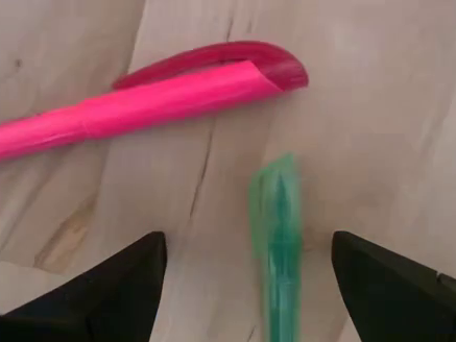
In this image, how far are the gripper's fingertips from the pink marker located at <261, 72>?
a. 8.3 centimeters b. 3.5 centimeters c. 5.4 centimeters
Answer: c
